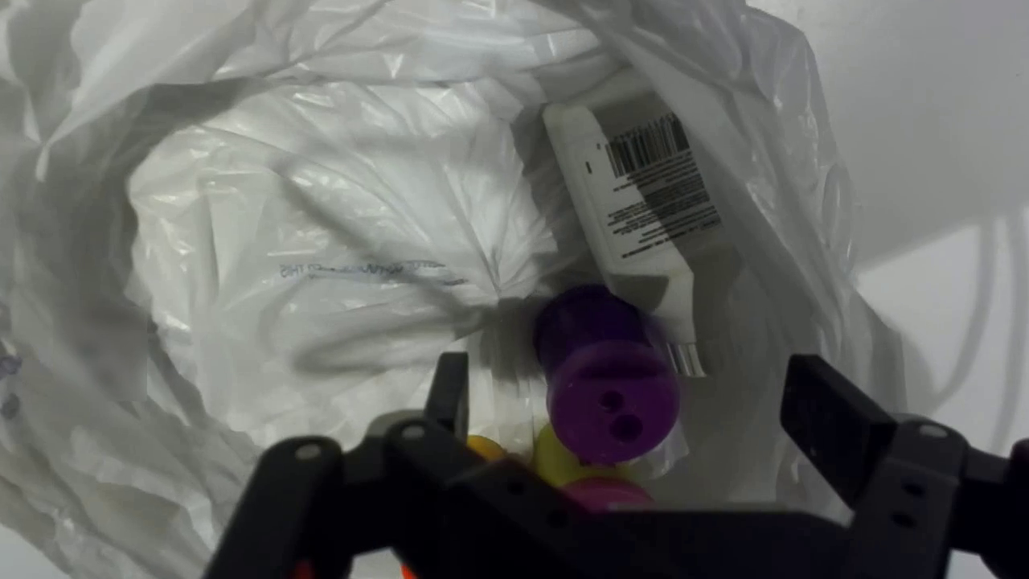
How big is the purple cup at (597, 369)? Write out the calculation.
Actual span ≈ 6.8 cm
Edges: (560, 295), (640, 455)
Span in the image = √((640 - 560)² + (455 - 295)²) = 179 px
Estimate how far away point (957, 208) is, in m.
0.24
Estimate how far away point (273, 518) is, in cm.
9.1
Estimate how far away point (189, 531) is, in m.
0.22
